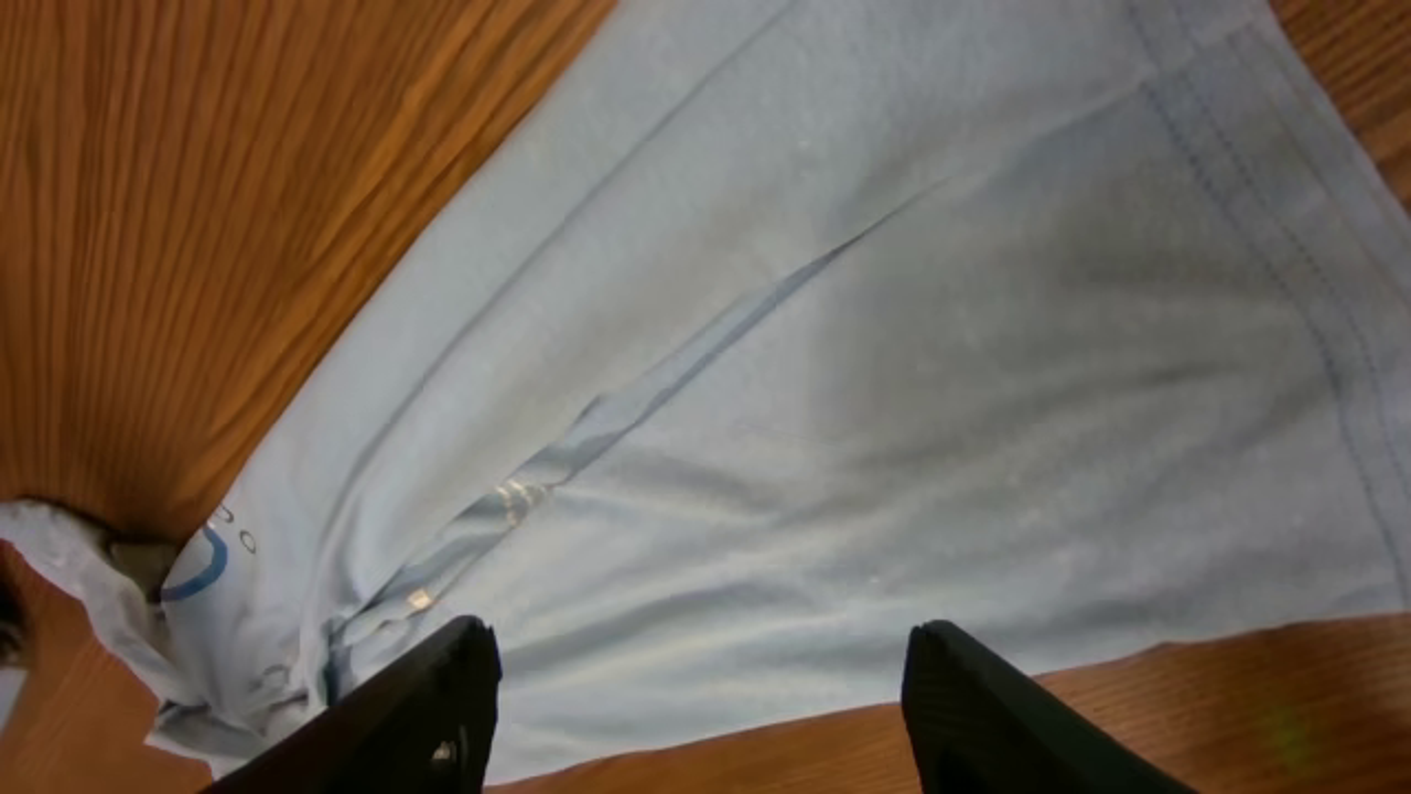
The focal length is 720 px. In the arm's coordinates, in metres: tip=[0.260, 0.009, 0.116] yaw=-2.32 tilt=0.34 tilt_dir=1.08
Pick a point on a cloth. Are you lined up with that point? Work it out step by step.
Cloth: pixel (885, 334)
Where the gripper would land: (847, 311)
Offset right in the image ≈ 0.011 m
Offset up in the image ≈ -0.005 m
Image right, in the arm's axes = (cos(yaw), sin(yaw)) = (cos(-2.32), sin(-2.32)) = (-0.681, -0.732)
Image up, in the arm's axes = (-sin(yaw), cos(yaw)) = (0.732, -0.681)
Move = offset right × image right + offset up × image up = 0.011 × (-0.681, -0.732) + (-0.005) × (0.732, -0.681) = (-0.011, -0.005) m
Goal = tip + move = (0.260, 0.009) + (-0.011, -0.005) = (0.249, 0.004) m
Length of the move = √((-0.011)² + (-0.005)²) = 0.012 m
Lined up (within 0.02 m)? 0.012 < 0.02, so yes
